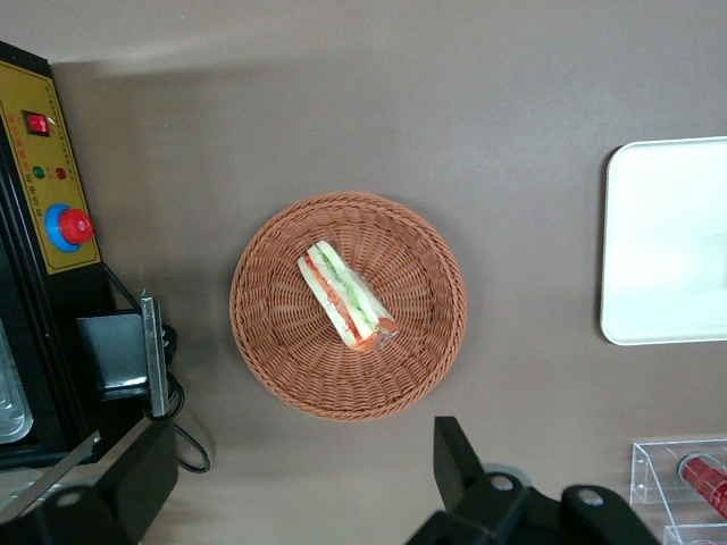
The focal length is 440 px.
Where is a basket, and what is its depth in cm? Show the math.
Location: (420, 363)
Opposite edges: (230, 307), (465, 307)
Span in the image = 465 - 230 = 235 px
Physical span: about 29.0 cm
Depth = focal length * physical span / span in the image = 440 * 29.0 / 235 = 54.3 cm
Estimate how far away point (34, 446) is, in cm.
49.7
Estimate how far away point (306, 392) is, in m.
0.59
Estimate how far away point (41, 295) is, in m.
0.47
